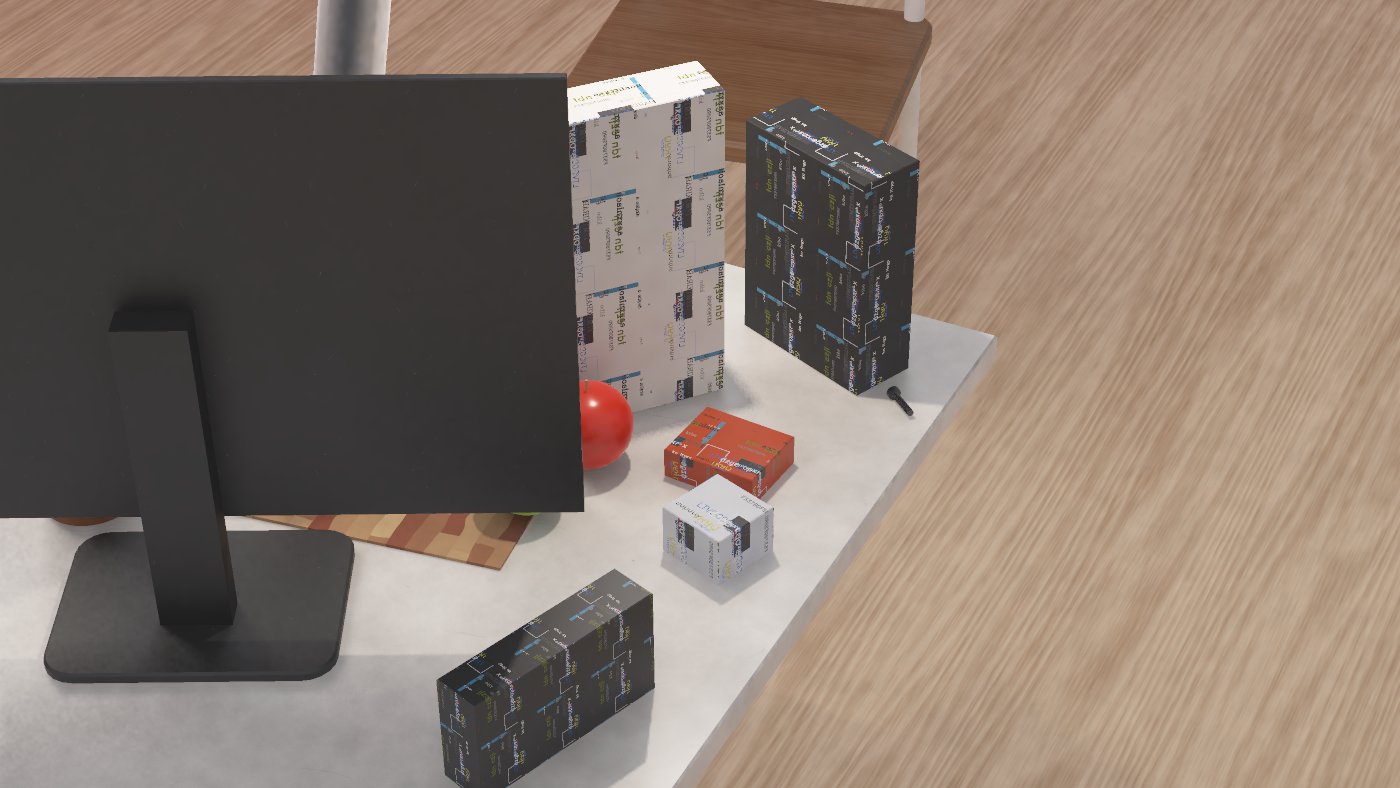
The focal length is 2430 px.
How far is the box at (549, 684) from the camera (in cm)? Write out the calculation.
Actual size ~ 17.8 cm
Edge pixels: (443, 751), (652, 620)
Size in pixels = sqrt((652 - 443)**2 + (751 - 620)**2) = 247 px
Distance = focal length * actual size / size in pixels = 2430 * 17.8 / 247 = 175.1 cm
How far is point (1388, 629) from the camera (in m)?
3.005
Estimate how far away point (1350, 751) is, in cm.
283.2
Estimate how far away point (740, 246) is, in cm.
372.7
